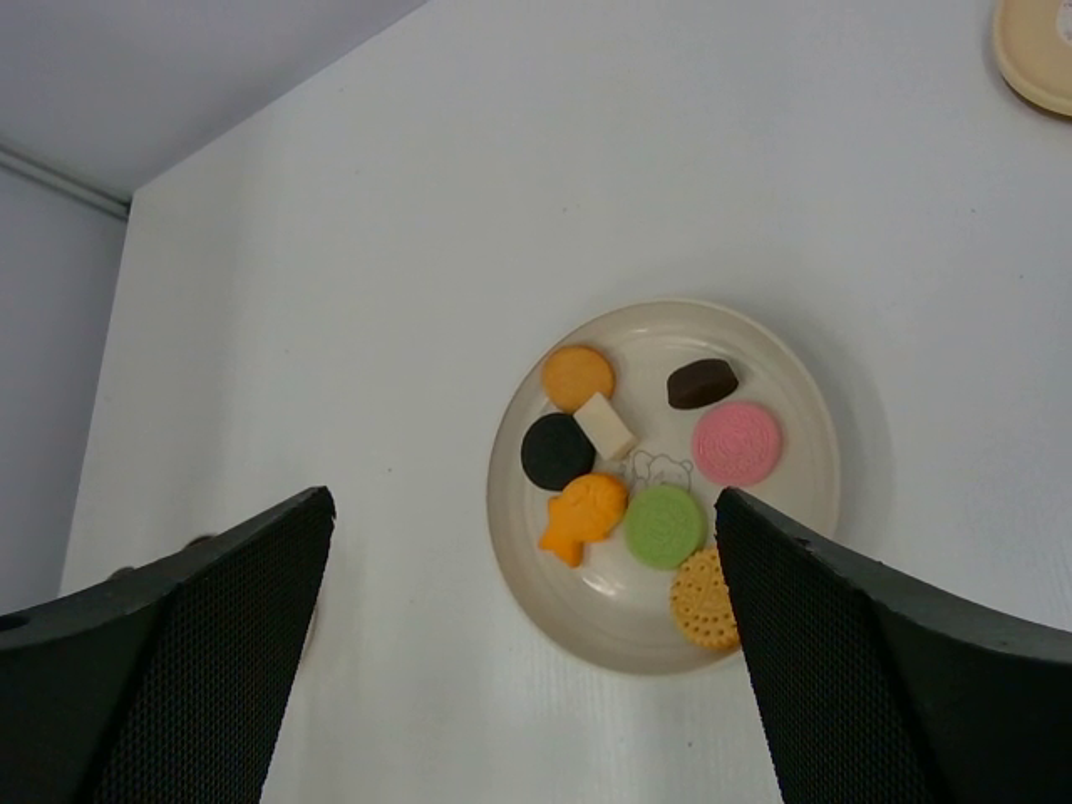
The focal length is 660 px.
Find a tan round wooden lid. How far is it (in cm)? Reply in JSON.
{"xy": [1032, 29], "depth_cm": 30.3}
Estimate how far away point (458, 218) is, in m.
0.51
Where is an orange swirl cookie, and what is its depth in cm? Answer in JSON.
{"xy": [578, 372], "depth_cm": 38.4}
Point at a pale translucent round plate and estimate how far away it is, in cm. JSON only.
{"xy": [605, 610], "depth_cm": 35.6}
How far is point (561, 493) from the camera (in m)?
0.37
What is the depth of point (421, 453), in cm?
46.7
